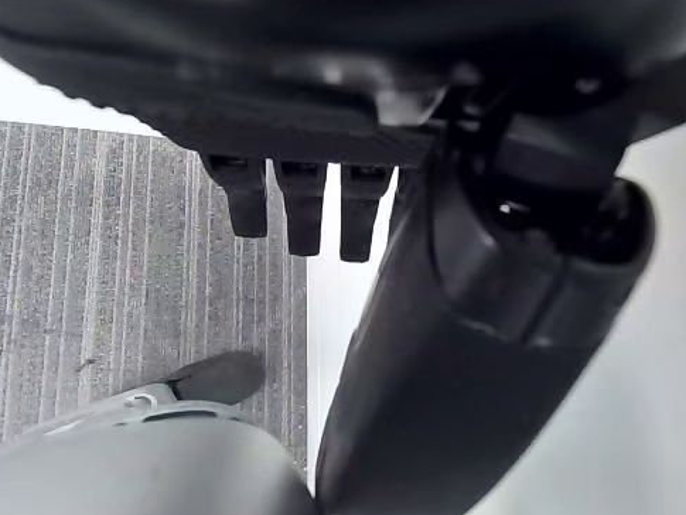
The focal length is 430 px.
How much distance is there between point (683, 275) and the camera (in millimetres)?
116

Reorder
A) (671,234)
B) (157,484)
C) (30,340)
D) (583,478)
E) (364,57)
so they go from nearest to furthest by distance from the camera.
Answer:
(364,57) < (157,484) < (671,234) < (583,478) < (30,340)

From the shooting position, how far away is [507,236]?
0.05 meters

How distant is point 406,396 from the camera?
6.7 cm

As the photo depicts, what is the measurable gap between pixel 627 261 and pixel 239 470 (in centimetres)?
8.7

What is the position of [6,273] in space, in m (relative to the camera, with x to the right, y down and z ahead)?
(-0.420, 0.020, 0.567)

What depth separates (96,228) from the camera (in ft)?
1.96

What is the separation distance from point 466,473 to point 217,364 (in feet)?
1.89

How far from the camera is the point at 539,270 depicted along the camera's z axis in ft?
0.16

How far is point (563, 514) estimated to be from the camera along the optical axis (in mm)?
157

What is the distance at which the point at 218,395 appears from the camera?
601 mm

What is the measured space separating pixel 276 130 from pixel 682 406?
132 mm

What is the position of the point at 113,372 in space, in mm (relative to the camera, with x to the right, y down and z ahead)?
(-294, 148, 575)

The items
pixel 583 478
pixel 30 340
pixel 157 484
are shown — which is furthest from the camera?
pixel 30 340

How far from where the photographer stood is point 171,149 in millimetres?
632

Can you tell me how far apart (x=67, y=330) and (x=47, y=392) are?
0.08m

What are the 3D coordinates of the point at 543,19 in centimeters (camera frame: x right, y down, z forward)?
(2.1, -2.5, 4.4)

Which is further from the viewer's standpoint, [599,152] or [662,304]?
[662,304]

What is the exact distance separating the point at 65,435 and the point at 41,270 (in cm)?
54.2

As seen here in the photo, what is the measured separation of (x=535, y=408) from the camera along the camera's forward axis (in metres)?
0.06

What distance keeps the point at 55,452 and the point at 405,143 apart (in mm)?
107

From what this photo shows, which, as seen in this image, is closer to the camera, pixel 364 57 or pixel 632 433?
pixel 364 57

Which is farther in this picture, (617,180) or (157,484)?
(157,484)
